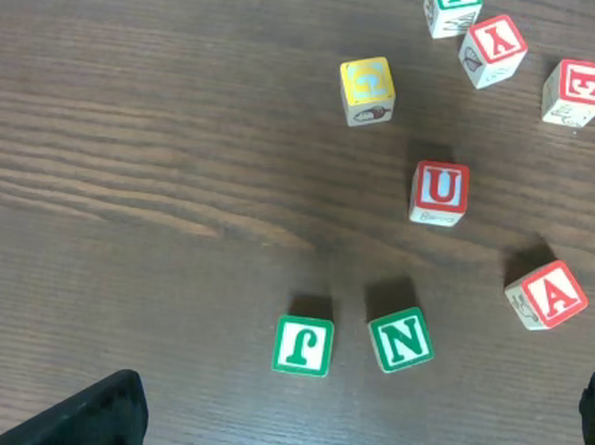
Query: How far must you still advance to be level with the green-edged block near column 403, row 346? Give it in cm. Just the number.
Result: 13.2
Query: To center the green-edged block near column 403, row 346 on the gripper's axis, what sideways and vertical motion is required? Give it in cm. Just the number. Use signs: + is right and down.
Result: [+2.4, +9.6]
